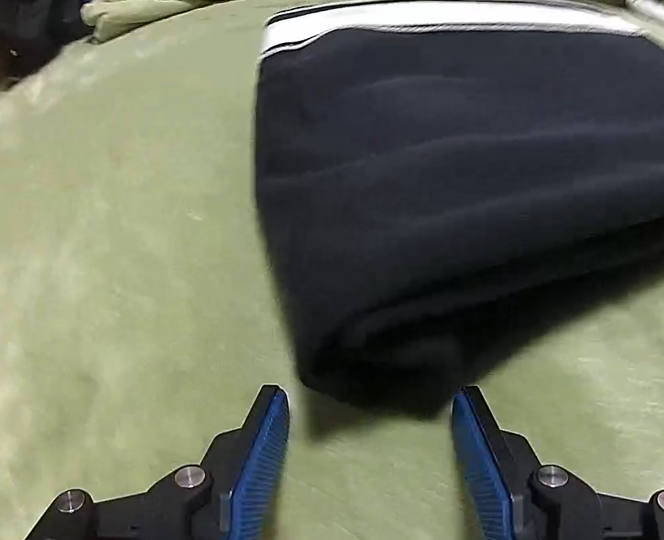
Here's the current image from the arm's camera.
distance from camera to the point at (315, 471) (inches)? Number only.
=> 4.6
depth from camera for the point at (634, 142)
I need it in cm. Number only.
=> 15.1
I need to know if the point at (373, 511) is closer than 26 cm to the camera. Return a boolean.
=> True
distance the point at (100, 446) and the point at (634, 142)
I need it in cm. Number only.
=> 25.5
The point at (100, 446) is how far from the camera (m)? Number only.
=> 0.124
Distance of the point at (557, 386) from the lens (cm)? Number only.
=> 12.4
